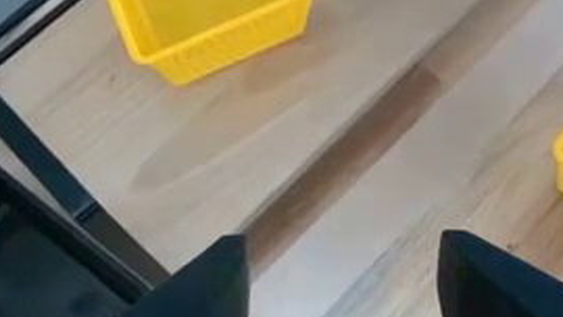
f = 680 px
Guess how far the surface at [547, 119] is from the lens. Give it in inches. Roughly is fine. 17in
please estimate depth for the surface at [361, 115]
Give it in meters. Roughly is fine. 0.42m
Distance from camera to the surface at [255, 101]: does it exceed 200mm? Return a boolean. True
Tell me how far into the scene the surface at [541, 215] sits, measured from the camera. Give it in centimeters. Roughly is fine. 42cm
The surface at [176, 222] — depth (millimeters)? 392mm
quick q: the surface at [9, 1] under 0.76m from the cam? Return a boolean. False
